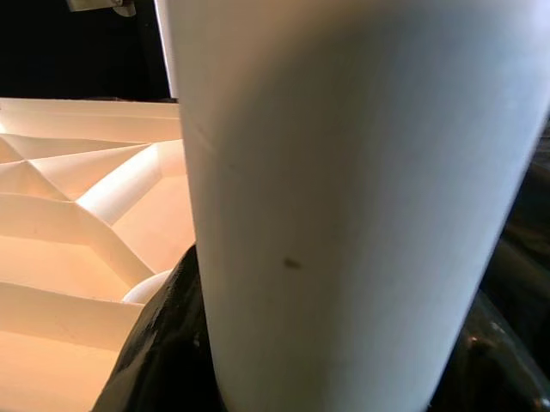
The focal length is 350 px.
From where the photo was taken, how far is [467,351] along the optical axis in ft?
0.19

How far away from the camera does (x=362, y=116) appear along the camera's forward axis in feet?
0.14

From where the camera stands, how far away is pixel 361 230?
0.05 meters

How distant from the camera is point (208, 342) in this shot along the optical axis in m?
0.06

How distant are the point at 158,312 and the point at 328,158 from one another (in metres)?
0.04

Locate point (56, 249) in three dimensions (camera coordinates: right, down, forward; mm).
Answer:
(-103, 22, 163)

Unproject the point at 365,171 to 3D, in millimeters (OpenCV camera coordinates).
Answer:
(12, -4, 46)

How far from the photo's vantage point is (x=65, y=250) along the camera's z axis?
0.535 ft

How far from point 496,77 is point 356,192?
0.02 m

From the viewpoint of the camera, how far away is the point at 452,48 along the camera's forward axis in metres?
0.04

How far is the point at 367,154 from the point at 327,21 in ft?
0.05

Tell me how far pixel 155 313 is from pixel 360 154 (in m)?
0.04

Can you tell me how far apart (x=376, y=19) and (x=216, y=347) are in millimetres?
55

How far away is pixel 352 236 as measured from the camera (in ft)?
0.16

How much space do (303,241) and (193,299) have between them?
0.03m

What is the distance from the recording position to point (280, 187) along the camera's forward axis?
0.05 metres

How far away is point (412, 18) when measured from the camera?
1.56 inches

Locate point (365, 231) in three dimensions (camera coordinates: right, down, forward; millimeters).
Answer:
(13, 4, 49)
